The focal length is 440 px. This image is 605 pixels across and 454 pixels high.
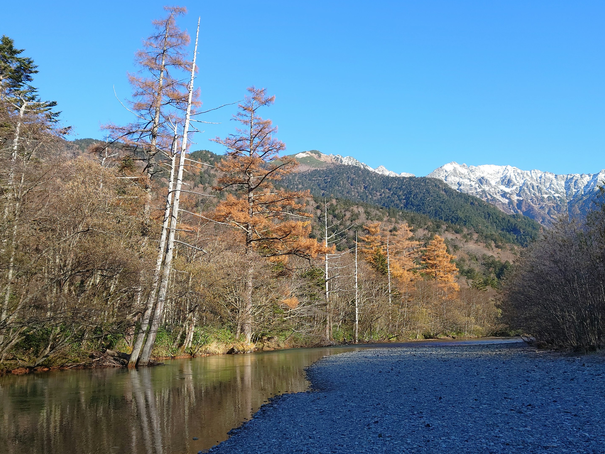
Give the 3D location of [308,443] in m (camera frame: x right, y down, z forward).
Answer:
(0.08, 2.69, 5.41)

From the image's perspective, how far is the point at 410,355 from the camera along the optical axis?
19.1 meters

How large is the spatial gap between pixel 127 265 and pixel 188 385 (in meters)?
6.03

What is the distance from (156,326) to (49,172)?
6702 millimetres

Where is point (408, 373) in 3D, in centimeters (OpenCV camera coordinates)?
(292, 402, 1196)

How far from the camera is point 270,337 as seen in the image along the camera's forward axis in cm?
2688

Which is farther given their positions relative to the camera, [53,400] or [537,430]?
[53,400]

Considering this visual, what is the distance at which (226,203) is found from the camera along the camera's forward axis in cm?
2662

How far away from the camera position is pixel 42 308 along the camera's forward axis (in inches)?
514

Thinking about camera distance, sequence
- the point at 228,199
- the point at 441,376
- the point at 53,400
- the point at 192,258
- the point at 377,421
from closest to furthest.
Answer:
the point at 377,421, the point at 53,400, the point at 441,376, the point at 192,258, the point at 228,199

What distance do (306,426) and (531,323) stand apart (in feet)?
54.2

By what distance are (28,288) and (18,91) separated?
11.3 m

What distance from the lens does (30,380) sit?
11.8 metres

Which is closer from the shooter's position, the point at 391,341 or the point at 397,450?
the point at 397,450

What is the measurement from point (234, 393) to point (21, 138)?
10.8 m

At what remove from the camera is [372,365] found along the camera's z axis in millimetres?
14432

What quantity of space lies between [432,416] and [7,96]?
1661cm

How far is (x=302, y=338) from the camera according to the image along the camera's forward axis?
29588mm

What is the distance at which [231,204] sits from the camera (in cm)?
2652

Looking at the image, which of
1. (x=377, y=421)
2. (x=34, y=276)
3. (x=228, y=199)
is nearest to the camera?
(x=377, y=421)

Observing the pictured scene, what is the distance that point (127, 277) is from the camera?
15827 mm

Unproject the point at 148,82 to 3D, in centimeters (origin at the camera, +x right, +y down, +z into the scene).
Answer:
(-667, -627, 1905)

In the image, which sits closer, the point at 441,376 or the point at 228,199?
the point at 441,376
